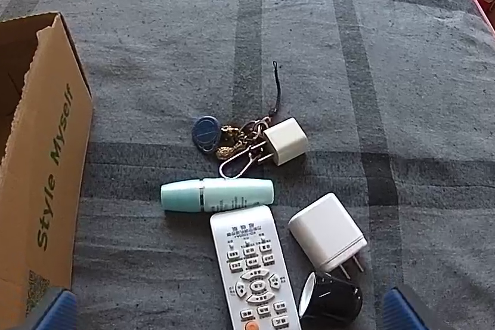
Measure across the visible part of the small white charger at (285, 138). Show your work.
Real span ≈ 3.2 cm
Endpoints: (278, 123), (294, 158)
Apparent span = √((294 - 278)² + (158 - 123)²) = 38 px
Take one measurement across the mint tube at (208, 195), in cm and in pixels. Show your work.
Real span ≈ 8.8 cm
Endpoints: (160, 198), (273, 191)
Apparent span = √((273 - 160)² + (198 - 191)²) = 113 px
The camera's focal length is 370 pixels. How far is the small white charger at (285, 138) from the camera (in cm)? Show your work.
Depth = focal length · real span / apparent span = 370 · 3.2 / 38 = 31.2 cm
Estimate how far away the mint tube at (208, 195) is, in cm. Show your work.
Depth = focal length · real span / apparent span = 370 · 8.8 / 113 = 28.8 cm
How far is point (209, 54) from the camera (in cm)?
36.3
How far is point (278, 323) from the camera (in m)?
0.246
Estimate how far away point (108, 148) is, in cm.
31.3
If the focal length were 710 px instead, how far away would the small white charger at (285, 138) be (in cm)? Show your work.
Depth = focal length · real span / apparent span = 710 · 3.2 / 38 = 59.8 cm
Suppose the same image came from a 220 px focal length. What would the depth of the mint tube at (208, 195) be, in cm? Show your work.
Depth = focal length · real span / apparent span = 220 · 8.8 / 113 = 17.1 cm
